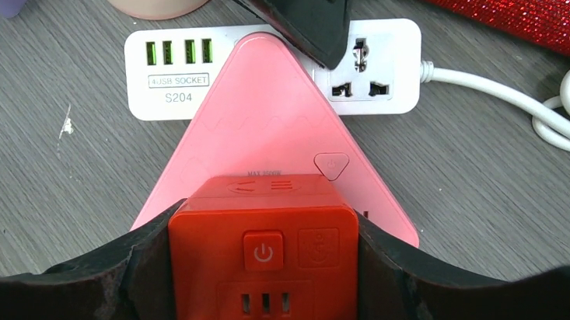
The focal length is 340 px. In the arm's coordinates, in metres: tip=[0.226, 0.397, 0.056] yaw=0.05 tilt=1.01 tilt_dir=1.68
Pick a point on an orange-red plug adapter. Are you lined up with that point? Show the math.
Orange-red plug adapter: pixel (264, 297)
Where the gripper would land, going straight down: (265, 211)
Gap right in the image ≈ 0.004 m
Gap up in the image ≈ -0.028 m
Image right, in the arm's axes = (cos(yaw), sin(yaw)) = (cos(0.05), sin(0.05)) = (0.999, 0.050)
Image up, in the arm's axes = (-sin(yaw), cos(yaw)) = (-0.050, 0.999)
Move = gap right * image right + gap up * image up = 0.004 * (0.999, 0.050) + (-0.028) * (-0.050, 0.999) = (0.005, -0.028) m
Goal = tip + move = (0.226, 0.397) + (0.005, -0.028) = (0.231, 0.369) m
Length of the move = sqrt(0.005^2 + (-0.028)^2) = 0.028 m
Lined up (within 0.02 m)? 0.028 >= 0.02, so no
